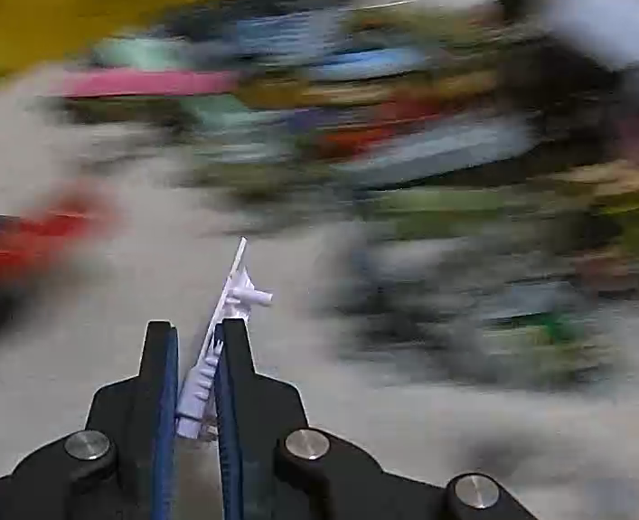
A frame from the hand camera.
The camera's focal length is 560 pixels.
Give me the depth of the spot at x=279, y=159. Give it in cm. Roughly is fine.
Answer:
Roughly 22 cm
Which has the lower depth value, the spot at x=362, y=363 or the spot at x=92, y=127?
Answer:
The spot at x=362, y=363
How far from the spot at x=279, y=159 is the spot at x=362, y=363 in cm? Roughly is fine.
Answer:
Roughly 9 cm
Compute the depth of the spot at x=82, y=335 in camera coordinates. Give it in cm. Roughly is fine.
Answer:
Roughly 16 cm
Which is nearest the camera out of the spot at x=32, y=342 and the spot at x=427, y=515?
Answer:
The spot at x=427, y=515
